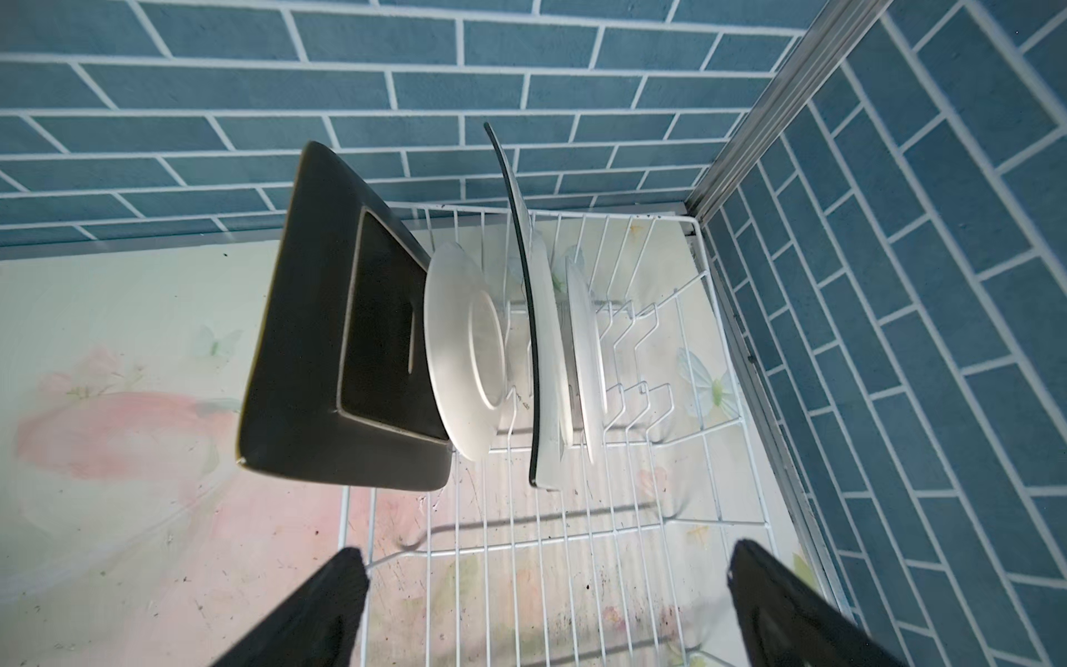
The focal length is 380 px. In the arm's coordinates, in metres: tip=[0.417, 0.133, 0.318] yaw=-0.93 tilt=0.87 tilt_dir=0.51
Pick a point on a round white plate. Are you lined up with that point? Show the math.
Round white plate: pixel (461, 323)
Spot straight below the gripper: (490, 529)
Error right in the image ≈ -0.034 m
Error up in the image ≈ 0.137 m
Image right, in the arm's axes = (cos(yaw), sin(yaw)) = (cos(-0.93), sin(-0.93)) = (0.598, -0.802)
Image up, in the arm's axes = (-sin(yaw), cos(yaw)) = (0.802, 0.598)
Move = error right × image right + error up × image up = -0.034 × (0.598, -0.802) + 0.137 × (0.802, 0.598) = (0.090, 0.109) m
Goal = tip + move = (0.417, 0.133) + (0.090, 0.109) = (0.507, 0.242) m
Distance to move = √(0.090² + 0.109²) = 0.141 m
Lined up (within 0.02 m)? 0.141 ≥ 0.02, so no
